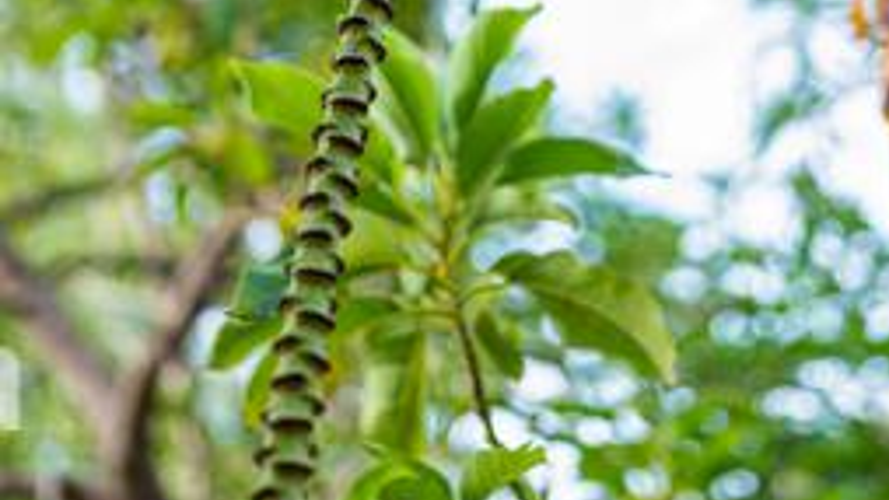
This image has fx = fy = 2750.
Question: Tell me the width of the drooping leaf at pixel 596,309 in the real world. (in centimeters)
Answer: 5 cm

